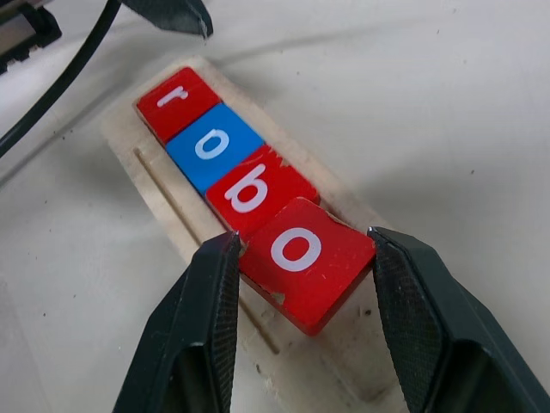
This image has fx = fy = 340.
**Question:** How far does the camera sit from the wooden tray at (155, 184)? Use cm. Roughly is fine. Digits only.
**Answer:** 14

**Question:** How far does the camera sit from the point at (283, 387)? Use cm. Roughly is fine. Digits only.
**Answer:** 10

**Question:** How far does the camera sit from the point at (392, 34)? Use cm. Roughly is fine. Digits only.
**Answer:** 16

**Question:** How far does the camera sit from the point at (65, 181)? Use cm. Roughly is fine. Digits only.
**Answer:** 17

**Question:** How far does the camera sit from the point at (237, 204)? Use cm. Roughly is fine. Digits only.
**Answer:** 12

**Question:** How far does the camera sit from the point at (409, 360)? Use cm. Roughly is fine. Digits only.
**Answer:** 7

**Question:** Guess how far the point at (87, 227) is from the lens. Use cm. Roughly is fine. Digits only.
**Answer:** 15

